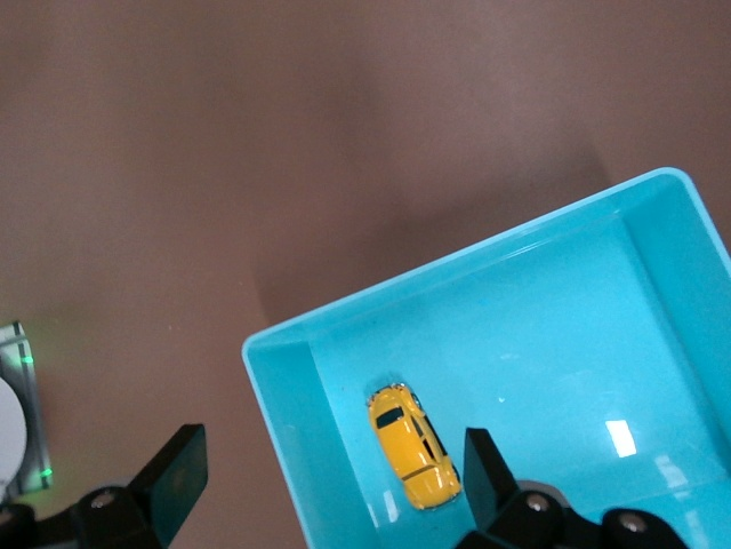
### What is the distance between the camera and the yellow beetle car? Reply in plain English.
The distance from the camera to the yellow beetle car is 0.36 meters.

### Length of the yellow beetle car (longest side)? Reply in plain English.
In real life, the yellow beetle car is about 0.10 meters long.

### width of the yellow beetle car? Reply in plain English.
The physical width of the yellow beetle car comes out to 0.05 meters.

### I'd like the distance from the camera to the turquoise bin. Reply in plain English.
Seen from the camera, the turquoise bin lies at a depth of 0.35 meters.

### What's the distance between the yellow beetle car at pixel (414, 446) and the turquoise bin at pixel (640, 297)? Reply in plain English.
The straight-line distance between the yellow beetle car and the turquoise bin is 0.22 meters.

